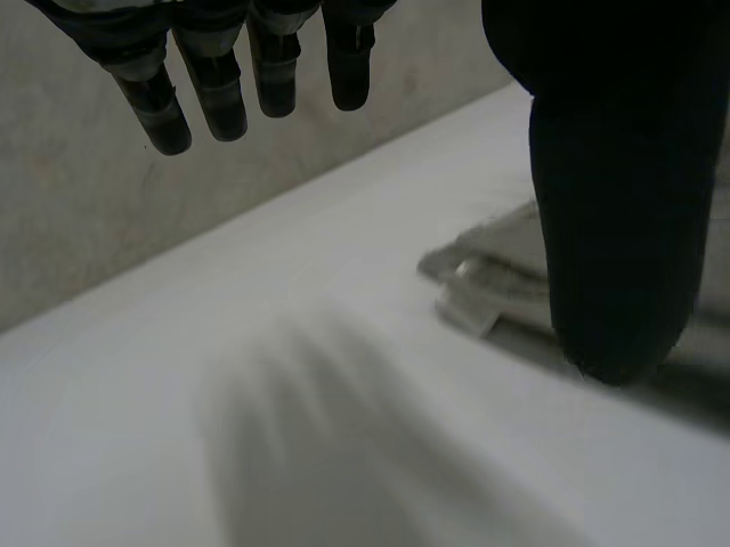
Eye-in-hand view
If you stretched a string from the spot at pixel 31,203 straight to the spot at pixel 45,132, how long would it be? I need it in centimeters. Just the number.
8.9

Which one is deeper in the image, the spot at pixel 305,156 or the spot at pixel 91,228?
spot at pixel 305,156

Quick one: depth of the spot at pixel 31,203? I need it in centimeters. Just the number.
55.2

Please verify whether the lens is less than 100 cm from the spot at pixel 106,205. Write 1 for yes and 0 for no.
1

The spot at pixel 116,254 is how far from the camera? I need it in centimeters. Just the number.
61.3

Find the distance between the spot at pixel 45,132 and the camera. I need it in centimeters. Just the number.
53.8

What is the distance between the camera and the spot at pixel 27,130? I need it in centimeters. Just the number.
53.0

How much is the distance from the spot at pixel 27,130 to the spot at pixel 106,205? I need it in centimeters. Just the number.
11.7

